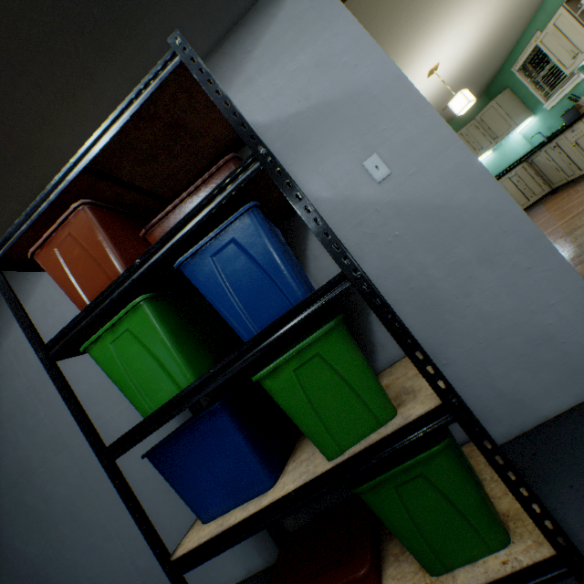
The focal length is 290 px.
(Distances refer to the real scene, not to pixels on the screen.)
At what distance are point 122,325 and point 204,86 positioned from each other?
0.88 m

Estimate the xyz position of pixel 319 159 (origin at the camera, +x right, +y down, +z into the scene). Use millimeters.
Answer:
(142, -676, 1487)

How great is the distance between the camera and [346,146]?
146cm

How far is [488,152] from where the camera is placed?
6.22m

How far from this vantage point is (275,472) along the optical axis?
109 cm

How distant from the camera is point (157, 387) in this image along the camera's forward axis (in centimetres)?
109

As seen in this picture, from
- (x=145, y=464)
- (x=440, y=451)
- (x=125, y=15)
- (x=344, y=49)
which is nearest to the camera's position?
(x=440, y=451)

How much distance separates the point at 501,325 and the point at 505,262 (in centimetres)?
28

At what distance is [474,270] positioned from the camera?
1.34m

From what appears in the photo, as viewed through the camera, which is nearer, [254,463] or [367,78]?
[254,463]

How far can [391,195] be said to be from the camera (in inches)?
55.6

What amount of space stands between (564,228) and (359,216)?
10.1 feet

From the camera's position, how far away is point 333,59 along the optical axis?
145 centimetres

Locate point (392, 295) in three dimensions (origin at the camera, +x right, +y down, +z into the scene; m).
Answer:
(0.49, 0.02, 1.43)

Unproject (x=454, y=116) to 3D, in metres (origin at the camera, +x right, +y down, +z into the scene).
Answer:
(3.51, -3.79, 6.30)

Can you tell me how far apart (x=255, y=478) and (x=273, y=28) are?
210 cm

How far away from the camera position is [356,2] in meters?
2.18

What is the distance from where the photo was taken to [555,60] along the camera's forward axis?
4.20 m

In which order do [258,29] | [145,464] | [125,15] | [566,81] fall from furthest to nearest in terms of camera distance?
[566,81] → [145,464] → [258,29] → [125,15]

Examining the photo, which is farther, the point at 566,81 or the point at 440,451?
the point at 566,81

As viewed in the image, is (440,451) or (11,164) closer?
(440,451)

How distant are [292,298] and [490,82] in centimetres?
755

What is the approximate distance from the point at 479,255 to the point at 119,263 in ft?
5.07
